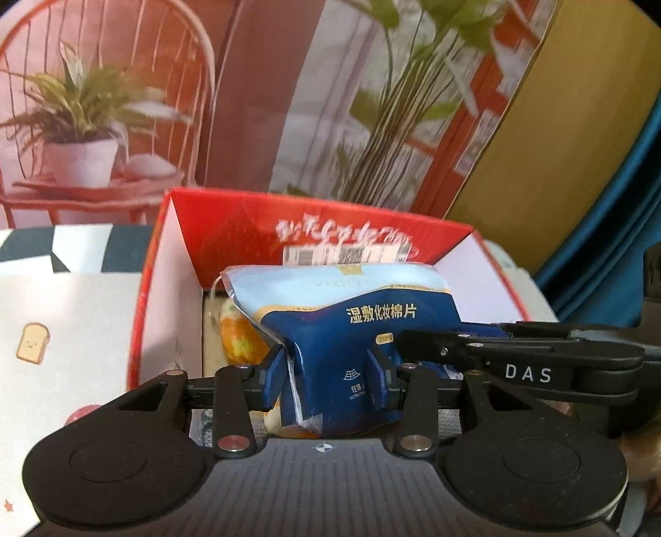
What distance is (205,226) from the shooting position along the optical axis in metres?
0.237

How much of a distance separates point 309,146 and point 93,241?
350 millimetres

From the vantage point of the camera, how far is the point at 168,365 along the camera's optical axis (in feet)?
0.535

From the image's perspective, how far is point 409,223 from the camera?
0.282 meters

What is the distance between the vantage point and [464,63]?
1.233 ft

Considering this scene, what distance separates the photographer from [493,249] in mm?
583

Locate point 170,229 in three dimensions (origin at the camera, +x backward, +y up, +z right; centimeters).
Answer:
(-20.2, 3.6, -11.2)

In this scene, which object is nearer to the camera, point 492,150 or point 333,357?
point 333,357

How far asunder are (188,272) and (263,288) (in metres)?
0.115

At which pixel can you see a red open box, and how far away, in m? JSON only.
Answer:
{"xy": [289, 231], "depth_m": 0.260}

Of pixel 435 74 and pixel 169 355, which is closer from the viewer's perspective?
pixel 169 355

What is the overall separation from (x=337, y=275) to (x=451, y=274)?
187 mm

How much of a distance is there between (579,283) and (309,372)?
0.745m

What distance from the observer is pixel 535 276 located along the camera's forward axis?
62.5cm

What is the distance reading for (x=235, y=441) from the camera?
6.0 centimetres

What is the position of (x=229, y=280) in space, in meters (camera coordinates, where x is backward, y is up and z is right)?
(-0.166, -0.001, -0.053)

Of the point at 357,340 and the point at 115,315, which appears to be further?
the point at 115,315

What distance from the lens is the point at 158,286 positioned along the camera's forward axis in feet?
0.558
